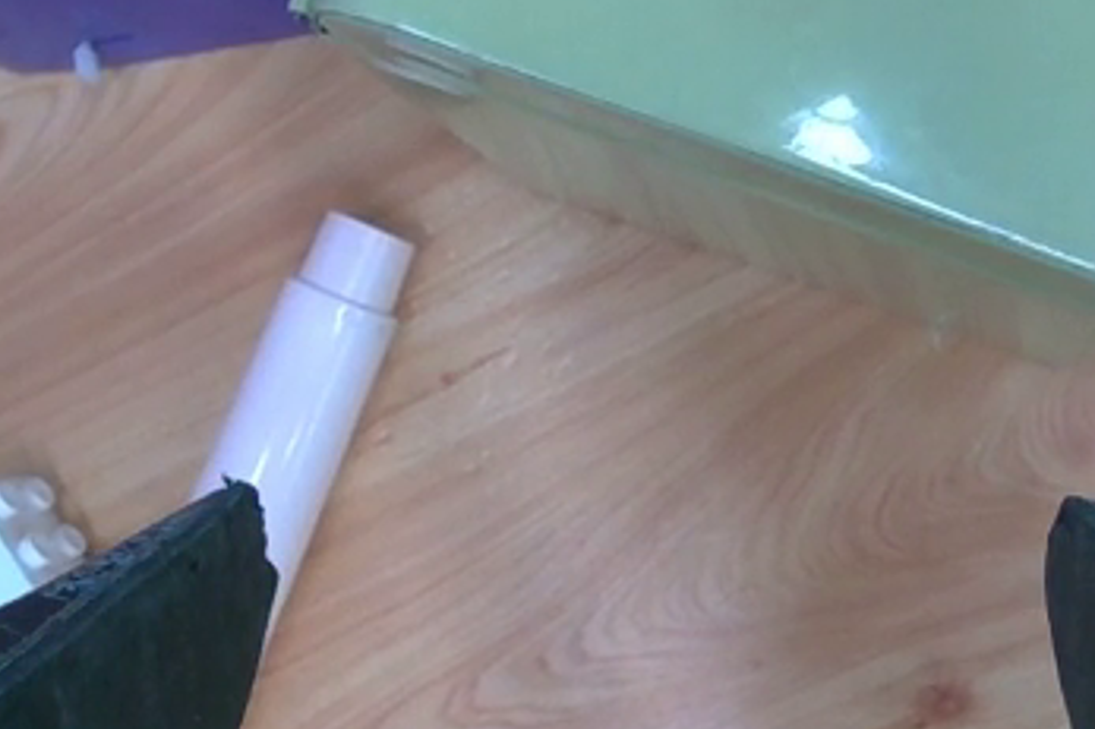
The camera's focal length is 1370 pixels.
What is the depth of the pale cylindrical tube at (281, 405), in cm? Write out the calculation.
True span ≈ 3.0 cm
Edges: (242, 390), (350, 434)
Apparent span = √((350 - 242)² + (434 - 390)²) = 117 px
Distance from the camera = focal length × true span / apparent span = 1370 × 3.0 / 117 = 35.1 cm
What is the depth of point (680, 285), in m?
0.37
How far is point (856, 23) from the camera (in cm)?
17.5
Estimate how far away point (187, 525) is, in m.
0.13
